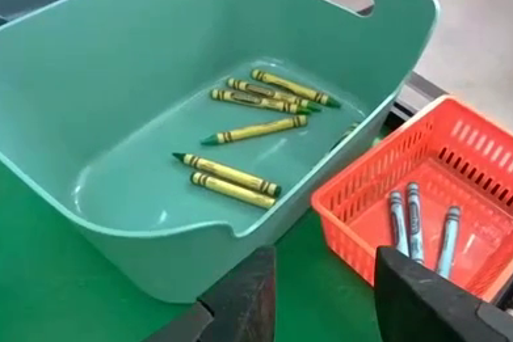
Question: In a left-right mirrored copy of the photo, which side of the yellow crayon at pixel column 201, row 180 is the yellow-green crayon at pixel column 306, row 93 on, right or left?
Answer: left

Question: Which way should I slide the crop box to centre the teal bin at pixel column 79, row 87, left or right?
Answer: left

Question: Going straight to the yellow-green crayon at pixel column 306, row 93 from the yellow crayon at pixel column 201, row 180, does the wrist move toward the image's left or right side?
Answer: right

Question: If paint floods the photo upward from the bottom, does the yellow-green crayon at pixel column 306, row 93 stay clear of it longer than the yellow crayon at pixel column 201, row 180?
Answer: yes

